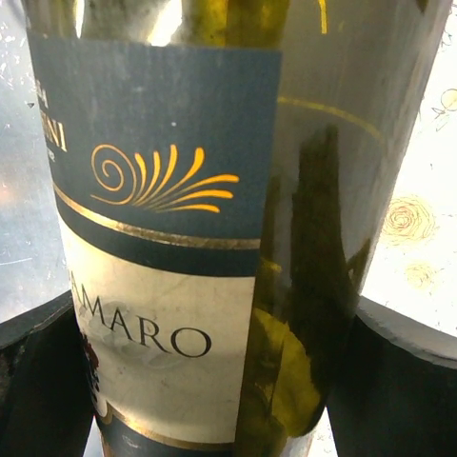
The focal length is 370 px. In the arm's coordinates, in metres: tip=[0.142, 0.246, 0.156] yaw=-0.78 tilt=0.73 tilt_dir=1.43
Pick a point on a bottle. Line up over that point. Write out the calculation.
Bottle: pixel (227, 135)
Where the gripper would land: (306, 204)
Error right in the image ≈ 0.041 m (measured parallel to the ground, though from here the point appears left of the landing spot)
Error up in the image ≈ 0.061 m
Image right, in the arm's axes = (cos(yaw), sin(yaw)) = (cos(-0.78), sin(-0.78)) = (0.711, -0.703)
Image up, in the arm's axes = (-sin(yaw), cos(yaw)) = (0.703, 0.711)
Move = error right × image right + error up × image up = 0.041 × (0.711, -0.703) + 0.061 × (0.703, 0.711) = (0.072, 0.015) m
Goal = tip + move = (0.142, 0.246) + (0.072, 0.015) = (0.214, 0.261) m
Length of the move = √(0.072² + 0.015²) = 0.074 m
Lined up to begin with (within 0.02 m)? 0.074 ≥ 0.02, so no
